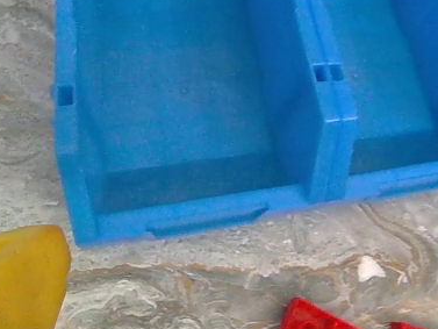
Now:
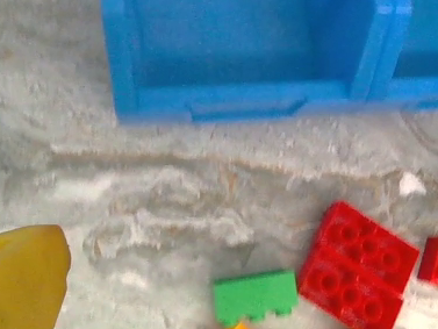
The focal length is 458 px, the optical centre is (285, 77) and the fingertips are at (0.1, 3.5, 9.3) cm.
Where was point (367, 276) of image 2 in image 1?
out of view
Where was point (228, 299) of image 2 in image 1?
out of view
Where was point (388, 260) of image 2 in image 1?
out of view
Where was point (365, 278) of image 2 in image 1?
out of view
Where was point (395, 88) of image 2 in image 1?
[352, 185]
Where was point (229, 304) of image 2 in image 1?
out of view
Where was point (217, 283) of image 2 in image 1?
out of view
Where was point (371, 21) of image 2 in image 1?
[320, 130]
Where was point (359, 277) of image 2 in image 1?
out of view
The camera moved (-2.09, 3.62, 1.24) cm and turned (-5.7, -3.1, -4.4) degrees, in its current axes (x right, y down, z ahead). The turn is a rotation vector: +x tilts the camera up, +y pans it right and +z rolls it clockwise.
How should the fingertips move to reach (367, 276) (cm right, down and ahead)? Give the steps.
In image 1: out of view, so can't triangulate
Estimated depth ≈ 28.8 cm
Right of the camera = (x - centre x) × depth / focal length = (367 - 285) × 28.8 / 458 = 5.2 cm
Down from the camera = (y - centre y) × depth / focal length = (276 - 77) × 28.8 / 458 = 12.5 cm
Offset = (right, down, depth) - fingertips = (5.2, 12.5, 28.8) - (0.1, 3.5, 9.3) = (5.1, 9.0, 19.5) cm
Between the fingers? no
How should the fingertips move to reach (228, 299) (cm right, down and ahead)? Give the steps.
In image 1: out of view, so can't triangulate
Estimated depth ≈ 25.9 cm
Right of the camera ≈ -3.3 cm
Down from the camera ≈ 12.7 cm
Offset = (right, down, depth) - fingertips = (-3.3, 12.7, 25.9) - (0.1, 3.5, 9.3) = (-3.4, 9.2, 16.6) cm
Between the fingers? no
